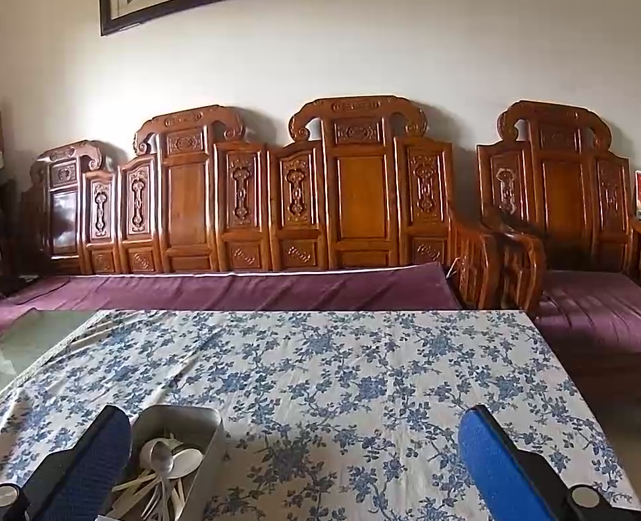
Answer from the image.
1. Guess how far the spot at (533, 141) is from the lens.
The spot at (533, 141) sits about 137.1 centimetres away.
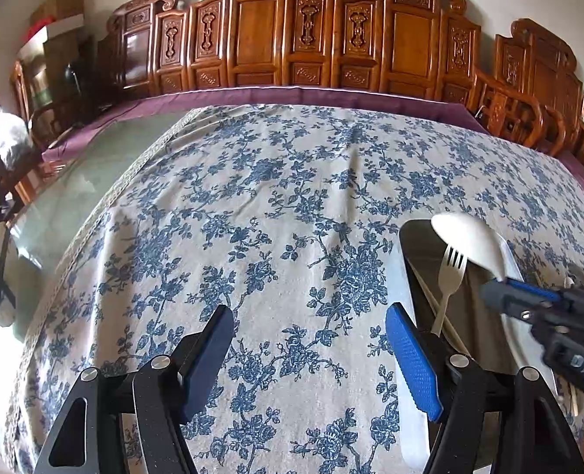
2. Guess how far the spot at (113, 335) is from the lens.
The spot at (113, 335) sits about 20.0 centimetres away.
